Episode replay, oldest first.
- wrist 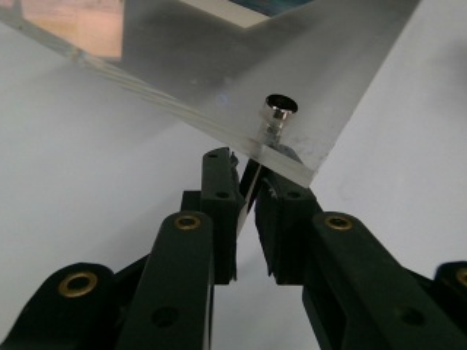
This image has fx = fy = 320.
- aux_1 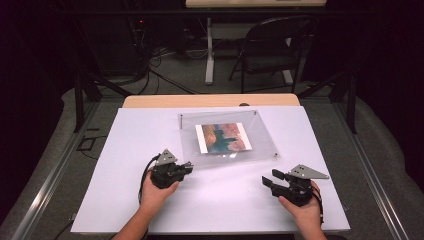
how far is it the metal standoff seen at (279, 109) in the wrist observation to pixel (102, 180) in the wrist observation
It's about 3.7 in.
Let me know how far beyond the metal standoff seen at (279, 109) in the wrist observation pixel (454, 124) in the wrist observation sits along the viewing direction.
That's about 5.2 in.
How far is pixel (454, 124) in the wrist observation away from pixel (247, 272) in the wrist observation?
Approximately 7.6 in.
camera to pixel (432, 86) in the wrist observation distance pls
Maybe 9.9 in.
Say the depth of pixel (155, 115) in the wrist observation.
Estimated at 7.1 in.
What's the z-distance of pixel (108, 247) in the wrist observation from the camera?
That's 5.2 in.
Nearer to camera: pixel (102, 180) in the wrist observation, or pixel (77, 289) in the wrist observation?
Pixel (77, 289) in the wrist observation, by the look of it.
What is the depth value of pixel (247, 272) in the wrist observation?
Maybe 5.4 in.
